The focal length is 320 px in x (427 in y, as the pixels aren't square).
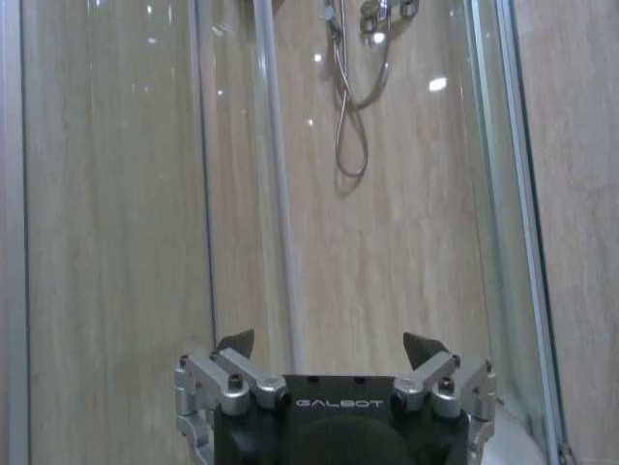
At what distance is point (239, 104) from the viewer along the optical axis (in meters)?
1.11

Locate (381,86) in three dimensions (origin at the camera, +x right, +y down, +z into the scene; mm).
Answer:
(242, -395, 1099)

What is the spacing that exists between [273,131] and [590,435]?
3.411ft

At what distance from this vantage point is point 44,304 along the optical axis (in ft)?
1.65

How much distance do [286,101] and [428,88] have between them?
19.94 inches

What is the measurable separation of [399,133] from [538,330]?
2.060ft

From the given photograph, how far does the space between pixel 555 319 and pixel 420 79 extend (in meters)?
0.68

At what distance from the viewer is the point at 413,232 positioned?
1033 mm

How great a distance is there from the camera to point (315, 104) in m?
1.17

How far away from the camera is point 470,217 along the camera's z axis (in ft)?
3.23

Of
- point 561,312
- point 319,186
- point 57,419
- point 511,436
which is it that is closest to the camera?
point 57,419

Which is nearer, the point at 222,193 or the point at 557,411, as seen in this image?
the point at 557,411

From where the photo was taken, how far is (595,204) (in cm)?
88.1

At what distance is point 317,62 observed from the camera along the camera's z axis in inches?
46.19

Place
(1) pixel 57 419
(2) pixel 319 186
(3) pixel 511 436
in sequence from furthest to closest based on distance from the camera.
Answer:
(2) pixel 319 186 → (3) pixel 511 436 → (1) pixel 57 419

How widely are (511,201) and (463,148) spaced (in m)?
0.43

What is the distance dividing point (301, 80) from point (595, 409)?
3.852 ft

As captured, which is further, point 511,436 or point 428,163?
point 428,163

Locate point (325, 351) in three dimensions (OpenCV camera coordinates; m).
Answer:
(0.047, 0.292, 1.096)

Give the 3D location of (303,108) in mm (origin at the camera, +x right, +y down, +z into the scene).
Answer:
(-32, -363, 1178)

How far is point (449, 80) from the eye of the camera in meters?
1.03

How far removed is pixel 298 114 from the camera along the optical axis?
3.877 feet
